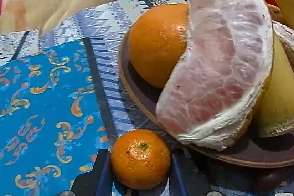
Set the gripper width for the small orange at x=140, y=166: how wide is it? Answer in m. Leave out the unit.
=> 0.031
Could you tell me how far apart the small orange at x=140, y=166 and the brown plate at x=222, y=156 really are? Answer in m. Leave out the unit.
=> 0.044
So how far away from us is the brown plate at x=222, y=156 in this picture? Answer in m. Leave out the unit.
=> 0.108
